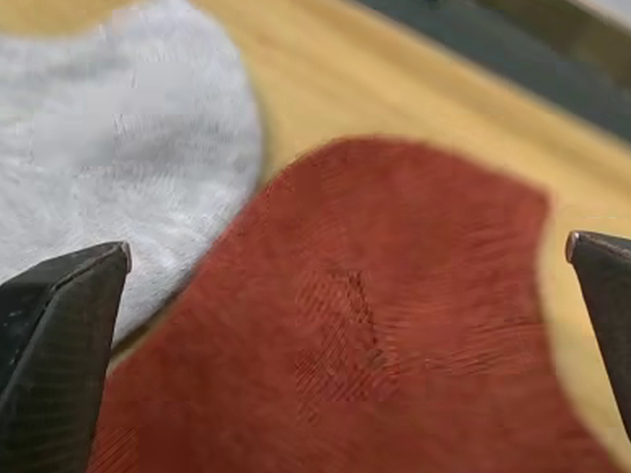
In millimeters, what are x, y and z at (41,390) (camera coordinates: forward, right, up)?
(70, -30, -17)

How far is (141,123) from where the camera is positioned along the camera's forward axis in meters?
0.210

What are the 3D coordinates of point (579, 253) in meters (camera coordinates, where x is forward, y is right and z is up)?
(0.106, 0.043, -0.003)

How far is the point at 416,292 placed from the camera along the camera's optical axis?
0.197m

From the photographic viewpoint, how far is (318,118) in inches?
8.90

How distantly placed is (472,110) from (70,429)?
19.4cm

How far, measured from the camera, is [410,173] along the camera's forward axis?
0.711ft

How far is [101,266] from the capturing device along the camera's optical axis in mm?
93

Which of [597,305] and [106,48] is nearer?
[597,305]

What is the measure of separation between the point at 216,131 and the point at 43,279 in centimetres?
13.8

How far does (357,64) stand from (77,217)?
117 mm

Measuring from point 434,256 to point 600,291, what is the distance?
105mm

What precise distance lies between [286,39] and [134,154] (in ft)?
0.251

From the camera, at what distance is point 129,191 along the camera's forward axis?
0.651ft

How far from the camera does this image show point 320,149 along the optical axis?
217 millimetres

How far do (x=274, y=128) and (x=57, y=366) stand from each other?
0.512 feet

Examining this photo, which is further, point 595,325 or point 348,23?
point 348,23

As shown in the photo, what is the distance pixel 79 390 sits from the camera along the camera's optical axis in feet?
0.269

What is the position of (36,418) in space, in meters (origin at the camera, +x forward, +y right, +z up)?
(0.069, -0.030, -0.019)

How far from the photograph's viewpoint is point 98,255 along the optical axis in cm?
9.4
